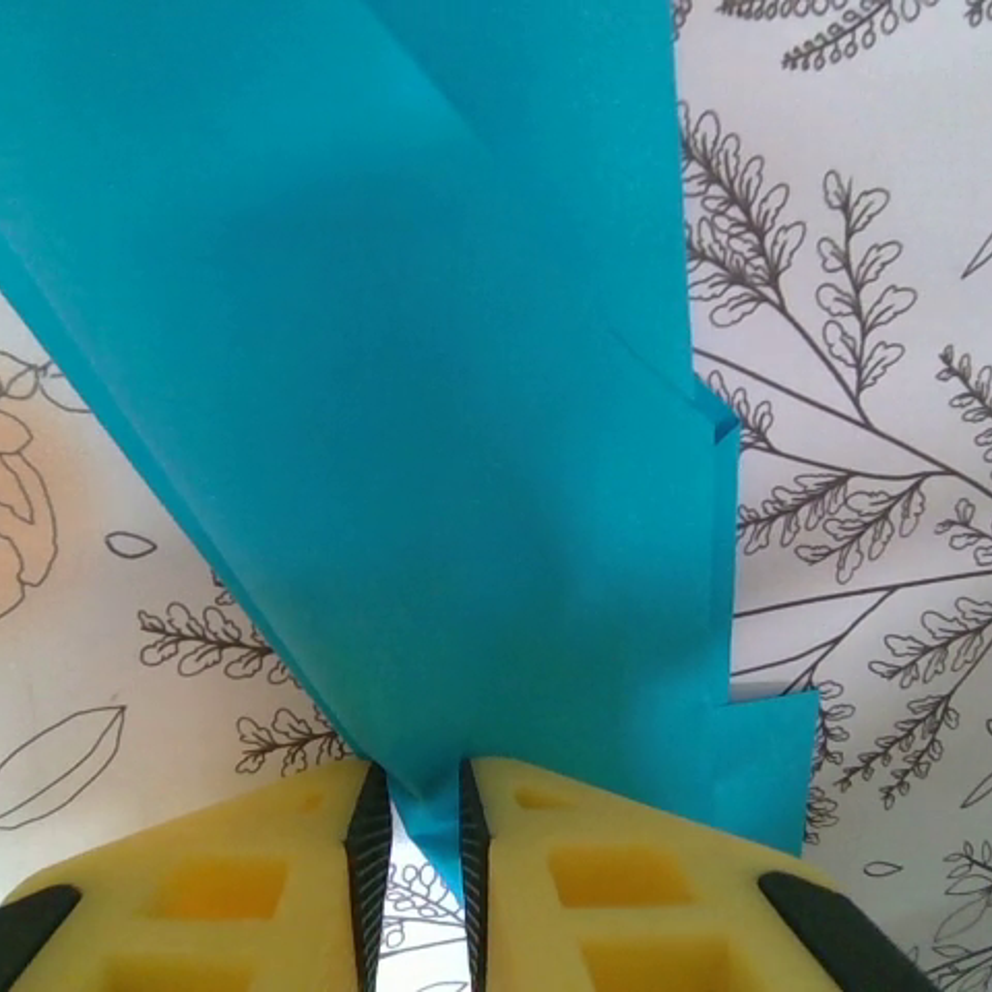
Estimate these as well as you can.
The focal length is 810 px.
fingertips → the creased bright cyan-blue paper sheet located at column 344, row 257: 6.0 centimeters
